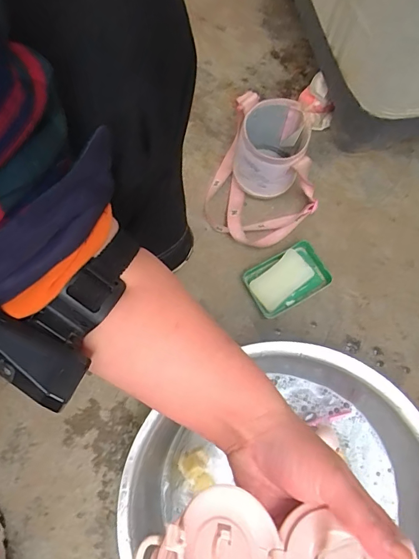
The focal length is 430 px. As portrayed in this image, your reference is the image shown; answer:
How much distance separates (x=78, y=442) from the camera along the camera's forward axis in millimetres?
596

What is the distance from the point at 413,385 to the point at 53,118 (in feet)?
1.897

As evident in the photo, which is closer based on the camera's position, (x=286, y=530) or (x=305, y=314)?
(x=286, y=530)

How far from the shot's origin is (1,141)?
0.631 feet

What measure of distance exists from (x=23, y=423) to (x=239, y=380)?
1.492 feet

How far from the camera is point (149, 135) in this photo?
0.967 ft

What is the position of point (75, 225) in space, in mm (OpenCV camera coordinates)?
(-77, -31, 245)

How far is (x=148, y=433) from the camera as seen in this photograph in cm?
49.8

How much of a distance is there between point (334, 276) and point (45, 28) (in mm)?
505

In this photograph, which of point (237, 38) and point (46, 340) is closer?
point (46, 340)

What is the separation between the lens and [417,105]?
1.643 ft

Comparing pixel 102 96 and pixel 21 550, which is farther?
pixel 21 550

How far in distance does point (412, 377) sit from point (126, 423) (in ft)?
1.345

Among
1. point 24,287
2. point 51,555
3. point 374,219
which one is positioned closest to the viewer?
point 24,287

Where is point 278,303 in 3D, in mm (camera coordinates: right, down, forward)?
(98, 34, 606)

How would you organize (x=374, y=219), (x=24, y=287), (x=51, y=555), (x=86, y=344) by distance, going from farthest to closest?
(x=374, y=219), (x=51, y=555), (x=86, y=344), (x=24, y=287)

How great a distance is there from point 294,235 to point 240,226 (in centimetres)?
8.8

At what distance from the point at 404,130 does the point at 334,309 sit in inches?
10.23

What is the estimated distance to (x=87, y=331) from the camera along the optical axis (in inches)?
10.53

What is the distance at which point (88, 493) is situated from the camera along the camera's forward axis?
0.580 m

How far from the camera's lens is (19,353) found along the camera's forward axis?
9.57 inches

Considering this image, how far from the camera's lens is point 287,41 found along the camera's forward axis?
2.394 ft

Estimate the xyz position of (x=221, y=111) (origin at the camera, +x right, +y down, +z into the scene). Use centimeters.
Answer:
(2.0, -27.4, 69.5)
